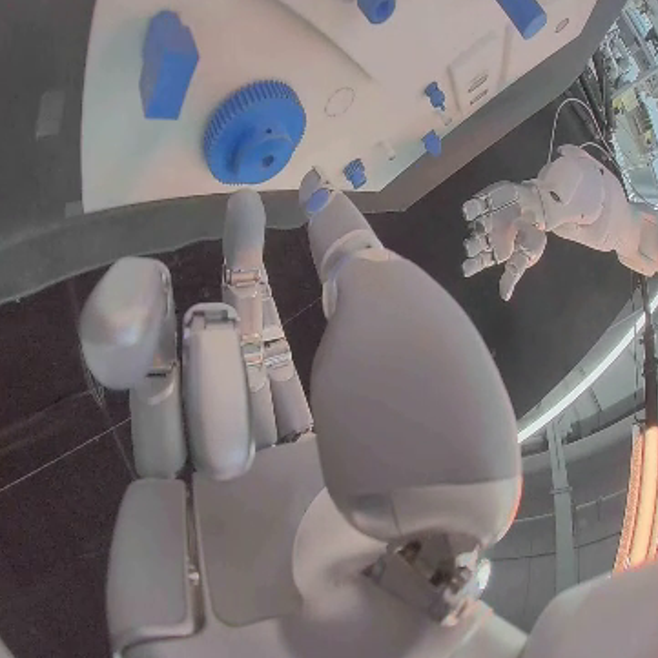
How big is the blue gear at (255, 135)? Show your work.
Physical size: about 4.5 cm
Opposite edges: (234, 94), (275, 175)
Size in pixels = sqrt((275 - 234)^2 + (175 - 94)^2) = 91 px
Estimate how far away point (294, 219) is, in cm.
30.3
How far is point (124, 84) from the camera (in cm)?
6.2
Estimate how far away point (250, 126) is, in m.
0.108
